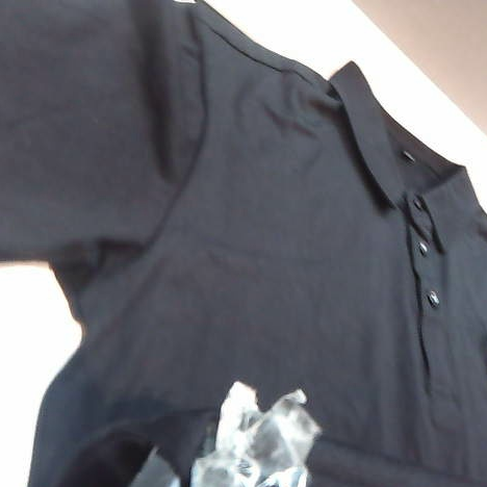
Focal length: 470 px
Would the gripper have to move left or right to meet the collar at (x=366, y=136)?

Right.

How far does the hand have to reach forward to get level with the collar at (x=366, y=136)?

Approximately 30.7 centimeters.

